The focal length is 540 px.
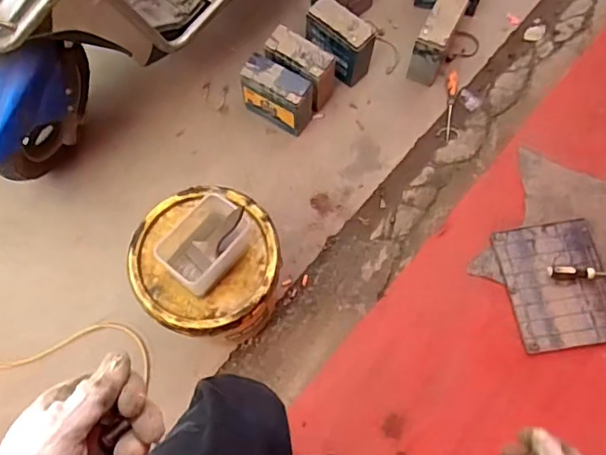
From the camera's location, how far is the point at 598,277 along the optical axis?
1.34 m

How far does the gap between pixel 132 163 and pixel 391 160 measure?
71.8cm

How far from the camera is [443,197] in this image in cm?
144.3

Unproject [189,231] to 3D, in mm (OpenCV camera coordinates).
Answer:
(-215, 8, 1023)

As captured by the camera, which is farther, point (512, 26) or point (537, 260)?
point (512, 26)

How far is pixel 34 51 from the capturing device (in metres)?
1.06

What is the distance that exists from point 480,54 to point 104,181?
1.16m

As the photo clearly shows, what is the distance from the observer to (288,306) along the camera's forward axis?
1355mm

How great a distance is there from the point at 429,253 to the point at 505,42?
0.75 meters

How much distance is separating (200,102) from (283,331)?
69.1 cm

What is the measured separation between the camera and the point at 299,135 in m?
1.51

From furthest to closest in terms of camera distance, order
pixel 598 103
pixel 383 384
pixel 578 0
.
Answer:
pixel 578 0 → pixel 598 103 → pixel 383 384

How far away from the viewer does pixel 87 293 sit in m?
1.39

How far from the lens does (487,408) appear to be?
123.5cm

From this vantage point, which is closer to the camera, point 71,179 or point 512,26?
point 71,179

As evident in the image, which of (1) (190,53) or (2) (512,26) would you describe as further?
(2) (512,26)

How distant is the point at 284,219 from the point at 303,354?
1.188ft

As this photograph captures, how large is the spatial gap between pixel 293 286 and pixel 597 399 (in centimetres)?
73.1

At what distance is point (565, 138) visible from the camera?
1.62 m

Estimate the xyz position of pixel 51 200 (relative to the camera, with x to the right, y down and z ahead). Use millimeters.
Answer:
(-676, -73, 1433)

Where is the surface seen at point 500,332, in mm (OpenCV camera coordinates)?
(460, 245, 1291)

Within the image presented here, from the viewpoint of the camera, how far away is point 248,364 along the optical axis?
1295 mm

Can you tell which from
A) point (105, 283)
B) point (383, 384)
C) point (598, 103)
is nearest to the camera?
point (383, 384)
